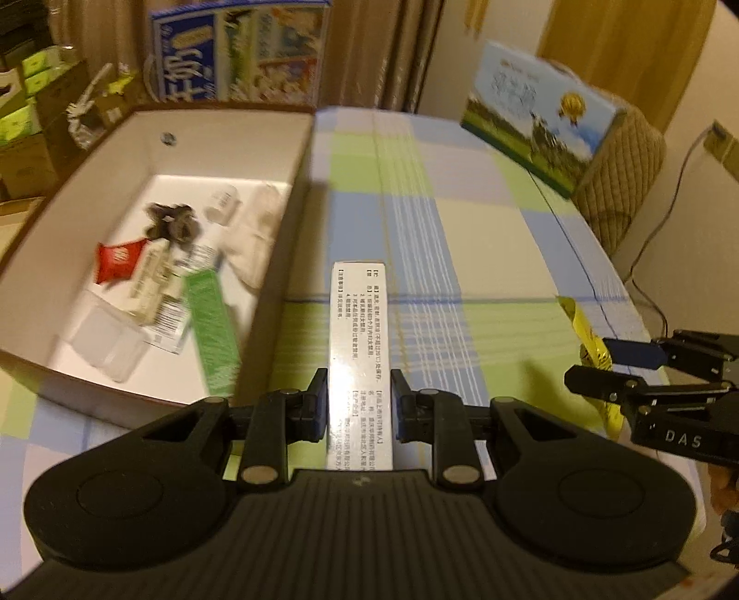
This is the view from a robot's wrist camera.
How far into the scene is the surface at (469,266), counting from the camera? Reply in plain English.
Approximately 39.3 centimeters.
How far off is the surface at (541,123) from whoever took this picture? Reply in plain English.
It's 50.1 centimeters away.
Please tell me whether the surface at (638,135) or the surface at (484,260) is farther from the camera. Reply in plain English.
The more distant is the surface at (638,135).
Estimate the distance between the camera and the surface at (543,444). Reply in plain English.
About 6.2 centimeters from the camera.
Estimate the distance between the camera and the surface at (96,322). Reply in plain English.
Maybe 26.8 centimeters.
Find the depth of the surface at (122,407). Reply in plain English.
Depth: 15.9 centimeters.
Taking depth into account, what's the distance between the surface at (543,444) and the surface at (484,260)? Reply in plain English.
Roughly 36.7 centimeters in a straight line.
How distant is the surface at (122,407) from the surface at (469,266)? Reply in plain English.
I'd say 37.0 centimeters.
